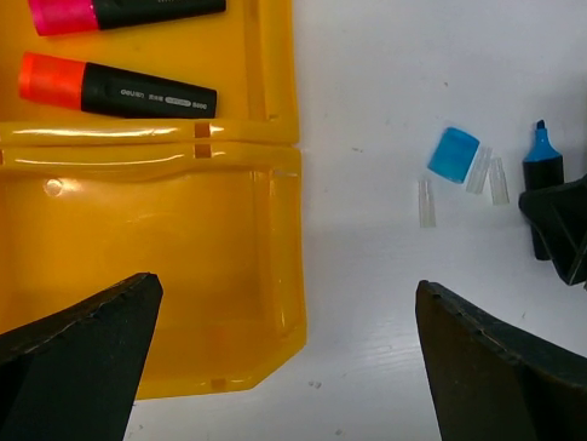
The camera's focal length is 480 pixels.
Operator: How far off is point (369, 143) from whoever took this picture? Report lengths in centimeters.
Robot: 31.6
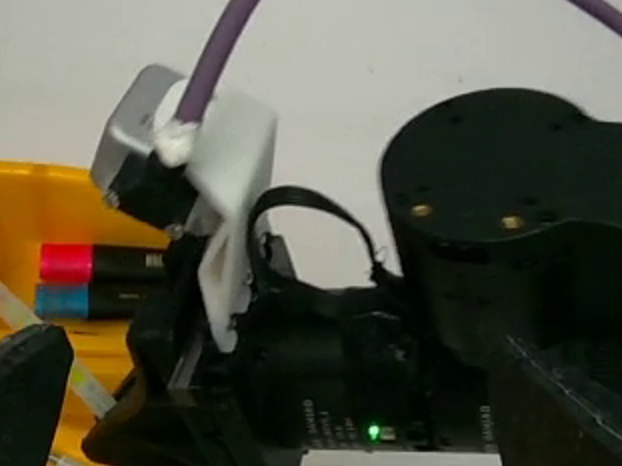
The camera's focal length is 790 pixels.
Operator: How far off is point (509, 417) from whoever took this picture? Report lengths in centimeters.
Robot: 13.5
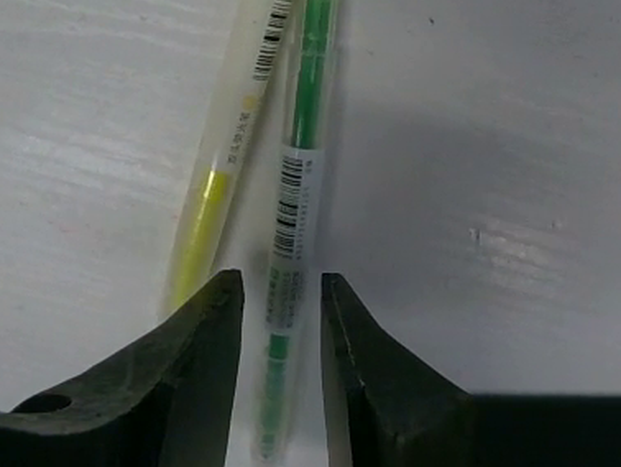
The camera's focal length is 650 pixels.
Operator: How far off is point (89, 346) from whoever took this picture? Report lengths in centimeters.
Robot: 17.0
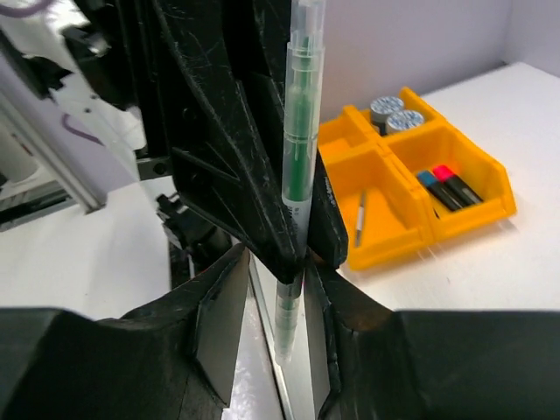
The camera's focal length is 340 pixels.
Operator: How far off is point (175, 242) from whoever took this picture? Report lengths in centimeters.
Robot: 48.5
